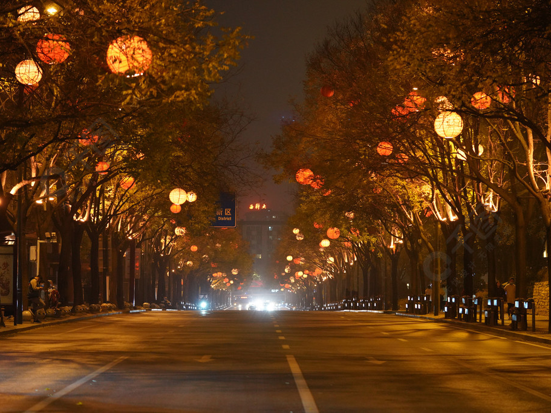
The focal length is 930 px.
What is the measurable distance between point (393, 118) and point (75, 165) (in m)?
11.5

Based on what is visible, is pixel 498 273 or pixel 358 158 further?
pixel 498 273

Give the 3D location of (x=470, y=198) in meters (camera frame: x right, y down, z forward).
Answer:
(8.87, -0.36, 42.58)

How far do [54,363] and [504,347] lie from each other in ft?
35.7

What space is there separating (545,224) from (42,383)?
1893cm

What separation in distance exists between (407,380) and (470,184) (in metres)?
24.6

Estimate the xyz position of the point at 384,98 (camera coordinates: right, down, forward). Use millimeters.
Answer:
(3488, -3468, 29945)

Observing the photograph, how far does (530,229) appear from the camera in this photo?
5128 cm

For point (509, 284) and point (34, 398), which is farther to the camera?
point (509, 284)

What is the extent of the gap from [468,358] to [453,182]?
726 inches

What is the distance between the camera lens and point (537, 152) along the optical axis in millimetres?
47655

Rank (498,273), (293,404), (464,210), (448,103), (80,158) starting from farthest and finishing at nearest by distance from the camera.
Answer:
1. (498,273)
2. (464,210)
3. (80,158)
4. (448,103)
5. (293,404)

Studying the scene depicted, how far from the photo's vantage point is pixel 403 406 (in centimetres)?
1113

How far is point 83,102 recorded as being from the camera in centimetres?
2363

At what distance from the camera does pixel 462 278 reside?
6909 cm

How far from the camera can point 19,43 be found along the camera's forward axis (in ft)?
61.7

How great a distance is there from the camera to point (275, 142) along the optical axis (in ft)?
149

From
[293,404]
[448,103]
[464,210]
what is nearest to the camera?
[293,404]

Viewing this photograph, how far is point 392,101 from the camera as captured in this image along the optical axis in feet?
98.0

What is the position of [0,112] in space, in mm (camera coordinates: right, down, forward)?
(-9269, -3185, 31526)

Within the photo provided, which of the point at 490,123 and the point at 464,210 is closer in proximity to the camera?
the point at 490,123

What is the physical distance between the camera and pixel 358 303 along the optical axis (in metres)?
78.5

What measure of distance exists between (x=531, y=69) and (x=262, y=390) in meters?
10.3
